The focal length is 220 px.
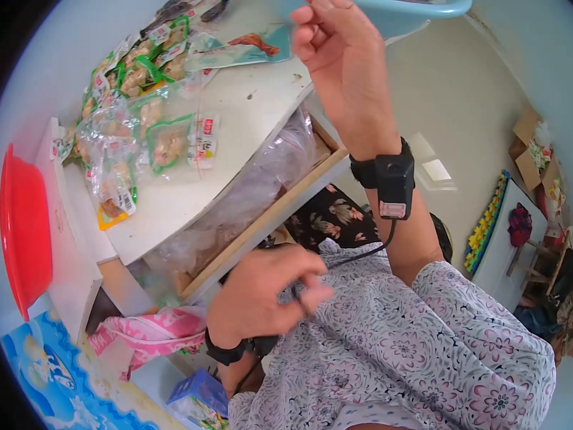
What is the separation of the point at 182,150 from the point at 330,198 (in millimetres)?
278

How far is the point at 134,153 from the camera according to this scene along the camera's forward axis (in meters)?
0.295

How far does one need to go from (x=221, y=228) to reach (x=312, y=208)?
17.8cm

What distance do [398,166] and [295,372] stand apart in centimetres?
25.3

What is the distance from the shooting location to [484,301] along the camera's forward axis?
0.139 m

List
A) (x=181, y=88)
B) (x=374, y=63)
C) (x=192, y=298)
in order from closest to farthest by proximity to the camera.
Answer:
(x=374, y=63), (x=181, y=88), (x=192, y=298)

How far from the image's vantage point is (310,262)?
0.200m

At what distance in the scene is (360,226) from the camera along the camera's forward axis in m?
0.406

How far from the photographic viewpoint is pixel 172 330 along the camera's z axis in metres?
0.297

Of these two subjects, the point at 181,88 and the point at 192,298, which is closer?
the point at 181,88

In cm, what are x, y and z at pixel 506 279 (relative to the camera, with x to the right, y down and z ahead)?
(111.5, 33.1, 66.6)

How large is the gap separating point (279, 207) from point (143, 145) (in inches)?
9.94

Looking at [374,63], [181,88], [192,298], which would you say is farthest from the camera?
[192,298]

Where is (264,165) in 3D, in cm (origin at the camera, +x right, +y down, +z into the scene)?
(-3.9, -8.4, 37.4)

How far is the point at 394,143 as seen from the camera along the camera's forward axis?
17.9 centimetres

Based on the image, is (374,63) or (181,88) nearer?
(374,63)

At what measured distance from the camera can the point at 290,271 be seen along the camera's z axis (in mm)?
196

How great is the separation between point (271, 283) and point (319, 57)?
0.723 feet

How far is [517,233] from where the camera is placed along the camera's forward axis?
0.635 meters

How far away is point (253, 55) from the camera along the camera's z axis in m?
0.264

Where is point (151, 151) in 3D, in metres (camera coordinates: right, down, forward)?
(-0.208, -0.097, 0.281)

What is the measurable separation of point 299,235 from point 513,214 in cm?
110.6
